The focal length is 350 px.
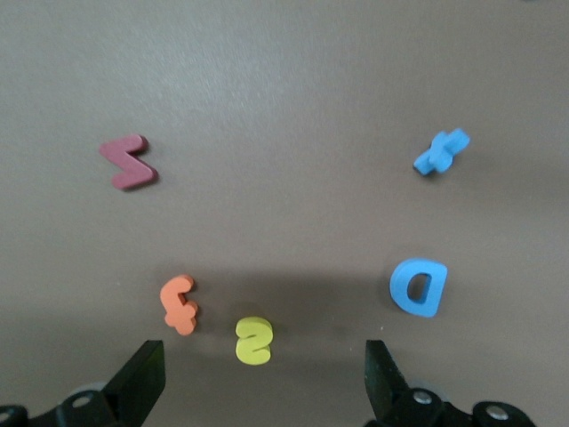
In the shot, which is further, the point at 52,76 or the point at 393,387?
the point at 52,76

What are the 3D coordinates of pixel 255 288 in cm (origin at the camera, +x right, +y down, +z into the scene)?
(-1.8, 4.0, 19.4)

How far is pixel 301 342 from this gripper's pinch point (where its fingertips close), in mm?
41

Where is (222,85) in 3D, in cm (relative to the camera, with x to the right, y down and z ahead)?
(-3.4, -6.9, 18.2)

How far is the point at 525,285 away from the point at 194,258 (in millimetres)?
196

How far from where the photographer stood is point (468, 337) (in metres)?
0.206

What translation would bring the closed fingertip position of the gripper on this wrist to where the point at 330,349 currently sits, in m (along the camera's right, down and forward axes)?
(0.035, 0.015, 0.037)

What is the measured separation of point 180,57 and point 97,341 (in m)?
0.161

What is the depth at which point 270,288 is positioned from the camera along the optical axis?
0.639ft

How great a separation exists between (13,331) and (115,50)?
6.36 inches

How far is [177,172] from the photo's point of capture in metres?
0.185

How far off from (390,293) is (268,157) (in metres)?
0.102

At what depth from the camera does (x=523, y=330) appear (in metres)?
0.208

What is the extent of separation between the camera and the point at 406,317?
20.2 centimetres

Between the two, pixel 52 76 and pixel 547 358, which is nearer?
pixel 52 76

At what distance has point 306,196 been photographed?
191 millimetres

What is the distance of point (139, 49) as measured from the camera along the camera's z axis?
0.177 m

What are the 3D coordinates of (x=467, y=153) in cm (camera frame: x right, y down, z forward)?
(10.2, -3.6, 19.4)

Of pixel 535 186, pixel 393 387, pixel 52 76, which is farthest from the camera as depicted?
pixel 535 186

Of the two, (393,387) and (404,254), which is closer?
(393,387)

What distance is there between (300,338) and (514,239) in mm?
139

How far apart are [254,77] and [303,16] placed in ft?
0.135

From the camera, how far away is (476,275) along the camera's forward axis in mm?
202

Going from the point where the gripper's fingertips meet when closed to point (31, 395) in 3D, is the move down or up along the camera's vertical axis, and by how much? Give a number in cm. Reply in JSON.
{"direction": "down", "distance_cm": 3.8}

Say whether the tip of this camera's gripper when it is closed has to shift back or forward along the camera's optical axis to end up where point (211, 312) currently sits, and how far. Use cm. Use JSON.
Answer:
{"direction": "forward", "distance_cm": 3.0}

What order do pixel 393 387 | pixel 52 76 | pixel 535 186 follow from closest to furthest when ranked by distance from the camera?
pixel 393 387, pixel 52 76, pixel 535 186

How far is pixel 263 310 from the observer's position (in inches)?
7.71
